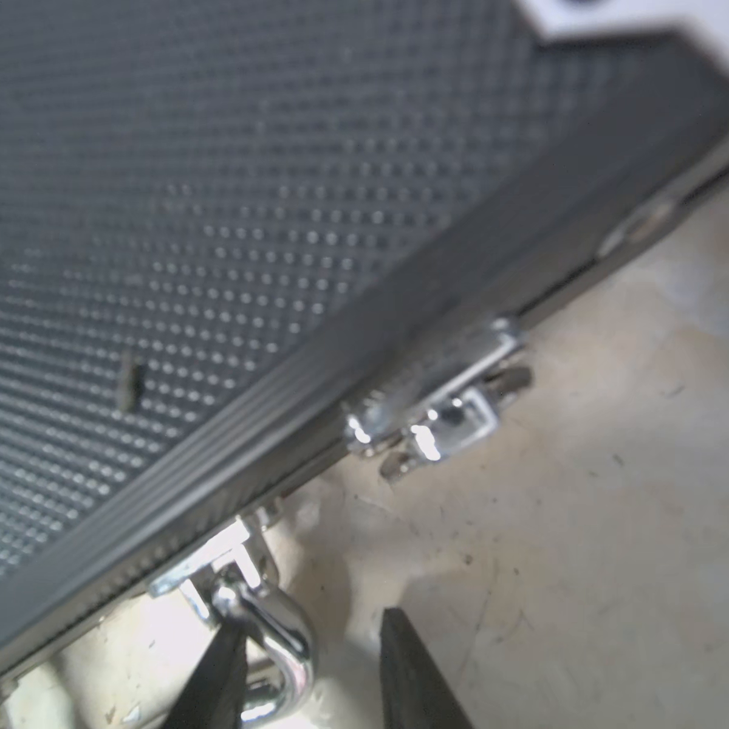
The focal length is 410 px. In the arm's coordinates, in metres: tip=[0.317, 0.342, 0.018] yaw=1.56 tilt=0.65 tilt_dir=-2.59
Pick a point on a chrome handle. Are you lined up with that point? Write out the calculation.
Chrome handle: pixel (285, 630)
Spot straight below the gripper: (330, 600)
Gap right in the image: about -0.008 m
Gap up in the image: about -0.004 m
Image right, in the arm's axes = (cos(yaw), sin(yaw)) = (cos(1.56), sin(1.56)) = (0.011, 1.000)
Image up, in the arm's axes = (-sin(yaw), cos(yaw)) = (-1.000, 0.011)
Move = gap right * image right + gap up * image up = -0.008 * (0.011, 1.000) + (-0.004) * (-1.000, 0.011) = (0.004, -0.008) m
New position = tip + move = (0.317, 0.342) + (0.004, -0.008) = (0.321, 0.334) m
Length of the move = sqrt(0.004^2 + (-0.008)^2) = 0.009 m
Lined up (within 0.02 m)? 0.009 < 0.02, so yes
